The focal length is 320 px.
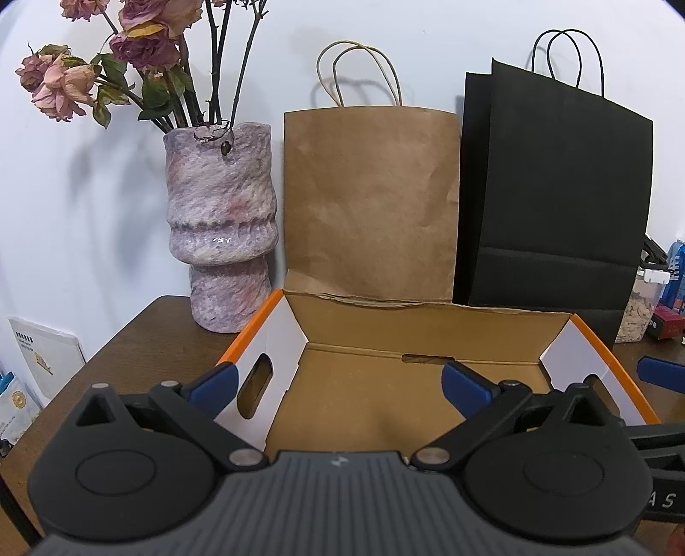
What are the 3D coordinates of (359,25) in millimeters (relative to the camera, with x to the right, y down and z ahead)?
(24, -335, 311)

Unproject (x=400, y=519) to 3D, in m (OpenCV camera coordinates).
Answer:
(0.010, 0.039, 0.042)

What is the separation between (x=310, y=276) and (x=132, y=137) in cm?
36.7

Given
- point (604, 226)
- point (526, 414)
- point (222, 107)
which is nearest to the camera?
point (526, 414)

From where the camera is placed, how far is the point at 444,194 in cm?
33.2

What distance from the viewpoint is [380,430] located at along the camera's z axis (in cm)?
24.8

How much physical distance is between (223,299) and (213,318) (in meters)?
0.030

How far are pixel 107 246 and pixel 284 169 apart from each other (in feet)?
1.234

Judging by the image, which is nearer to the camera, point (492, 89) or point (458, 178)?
point (492, 89)

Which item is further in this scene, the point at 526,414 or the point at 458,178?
the point at 458,178

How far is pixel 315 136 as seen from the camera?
34.1 centimetres

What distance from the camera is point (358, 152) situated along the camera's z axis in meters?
0.332

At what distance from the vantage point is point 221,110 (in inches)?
14.43

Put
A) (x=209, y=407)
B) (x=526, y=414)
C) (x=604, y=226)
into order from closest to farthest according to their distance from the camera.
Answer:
(x=526, y=414) < (x=209, y=407) < (x=604, y=226)

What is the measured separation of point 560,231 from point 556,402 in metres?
0.289

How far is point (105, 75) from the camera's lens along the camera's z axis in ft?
0.763

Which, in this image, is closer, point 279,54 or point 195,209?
point 195,209

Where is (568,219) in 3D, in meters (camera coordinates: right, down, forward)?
(0.251, -0.073, 0.282)

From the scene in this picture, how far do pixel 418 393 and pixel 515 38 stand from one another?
47.3 centimetres

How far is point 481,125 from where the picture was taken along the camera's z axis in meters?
0.280

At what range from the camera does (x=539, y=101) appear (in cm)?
24.4

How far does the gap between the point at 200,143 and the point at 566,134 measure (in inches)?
14.96

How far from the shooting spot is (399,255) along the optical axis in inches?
13.80
